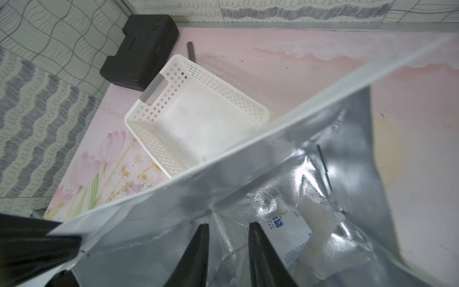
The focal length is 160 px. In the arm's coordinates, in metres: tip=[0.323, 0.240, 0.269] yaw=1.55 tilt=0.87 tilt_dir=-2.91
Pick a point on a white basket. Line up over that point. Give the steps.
White basket: at (201, 116)
Going straight down, the gripper lands at: (262, 214)
Offset right in the picture ≈ -0.144 m
Offset up in the picture ≈ 0.223 m
Picture right, in the arm's axes = (cos(yaw), sin(yaw)) = (cos(1.55), sin(1.55)) = (0.021, 1.000)
Picture up, in the arm's axes = (-sin(yaw), cos(yaw)) = (-1.000, 0.021)
Move = offset right · picture right + offset up · picture up = -0.144 · (0.021, 1.000) + 0.223 · (-1.000, 0.021) = (-0.226, -0.139) m
Goal = tip + move = (0.323, 0.240) + (-0.226, -0.139) = (0.097, 0.101) m
Length of the move = √((-0.226)² + (-0.139)²) = 0.265 m
Lined up already (within 0.02 m)? 0.265 ≥ 0.02, so no
